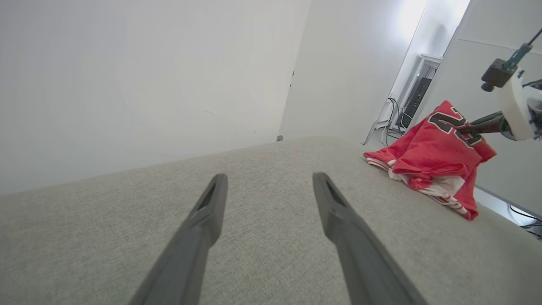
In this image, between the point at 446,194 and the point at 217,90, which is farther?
the point at 217,90

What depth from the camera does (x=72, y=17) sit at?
25.5 centimetres

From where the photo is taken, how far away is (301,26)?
1.732 ft

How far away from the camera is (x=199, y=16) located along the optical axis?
0.360m

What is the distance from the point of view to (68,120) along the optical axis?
301 millimetres

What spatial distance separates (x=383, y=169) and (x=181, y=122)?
38.8 centimetres

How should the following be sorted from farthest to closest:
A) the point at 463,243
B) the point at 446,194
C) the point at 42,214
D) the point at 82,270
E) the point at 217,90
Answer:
the point at 217,90 → the point at 446,194 → the point at 463,243 → the point at 42,214 → the point at 82,270

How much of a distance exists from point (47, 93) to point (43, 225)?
20.2cm

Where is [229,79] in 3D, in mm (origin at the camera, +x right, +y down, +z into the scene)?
(-91, -161, 459)

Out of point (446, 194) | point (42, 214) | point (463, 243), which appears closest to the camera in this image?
point (42, 214)

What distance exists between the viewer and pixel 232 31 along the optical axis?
0.414 m

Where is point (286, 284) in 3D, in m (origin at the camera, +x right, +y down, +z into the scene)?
(0.012, 0.101, 0.165)

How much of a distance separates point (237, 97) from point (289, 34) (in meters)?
0.205

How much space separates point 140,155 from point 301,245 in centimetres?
34.5

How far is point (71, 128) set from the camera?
0.308 meters

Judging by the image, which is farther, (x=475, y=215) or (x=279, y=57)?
(x=279, y=57)

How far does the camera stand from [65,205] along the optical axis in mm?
202

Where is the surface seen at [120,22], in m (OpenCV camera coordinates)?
(-0.218, -0.188, 0.291)

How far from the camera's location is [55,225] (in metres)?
0.180

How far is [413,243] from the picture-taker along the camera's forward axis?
0.222 meters

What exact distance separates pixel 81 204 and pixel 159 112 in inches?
8.76

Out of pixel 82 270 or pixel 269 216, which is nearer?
pixel 82 270

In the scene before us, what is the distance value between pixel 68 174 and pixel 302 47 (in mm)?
569
